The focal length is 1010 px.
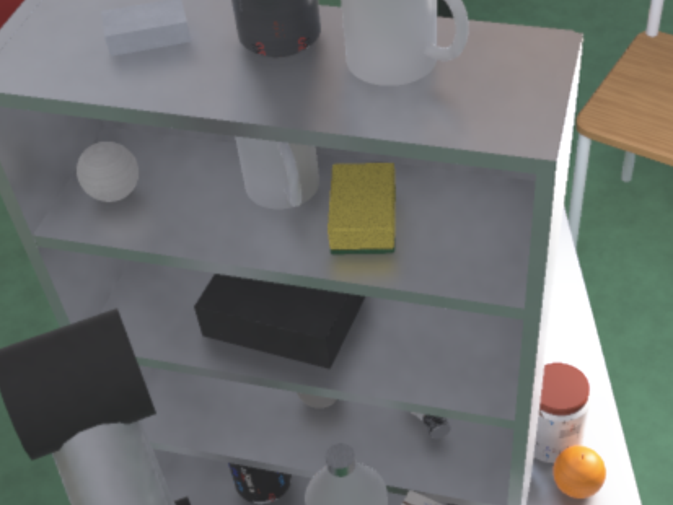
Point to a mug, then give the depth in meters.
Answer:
(395, 5), 0.764 meters

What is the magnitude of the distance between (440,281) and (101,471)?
0.325 metres

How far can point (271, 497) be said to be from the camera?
1309 millimetres

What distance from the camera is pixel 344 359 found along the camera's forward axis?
3.453ft

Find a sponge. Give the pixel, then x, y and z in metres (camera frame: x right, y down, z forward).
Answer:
[362,209], at (0.024, -0.039, 0.916)

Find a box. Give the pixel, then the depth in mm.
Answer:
(277, 318), 1033 mm

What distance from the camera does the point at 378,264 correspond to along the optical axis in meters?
0.911

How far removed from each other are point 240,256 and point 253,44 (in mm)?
195

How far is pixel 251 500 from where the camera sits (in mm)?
1314

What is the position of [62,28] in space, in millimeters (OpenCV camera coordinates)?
(-236, -193, 906)

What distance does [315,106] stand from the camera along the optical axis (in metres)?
0.804

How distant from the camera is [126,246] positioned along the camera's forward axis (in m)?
0.953

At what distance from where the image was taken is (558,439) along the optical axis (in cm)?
129.4

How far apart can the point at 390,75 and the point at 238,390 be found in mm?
559

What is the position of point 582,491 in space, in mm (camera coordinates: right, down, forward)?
(314, 304, 1265)

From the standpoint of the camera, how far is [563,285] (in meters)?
1.563
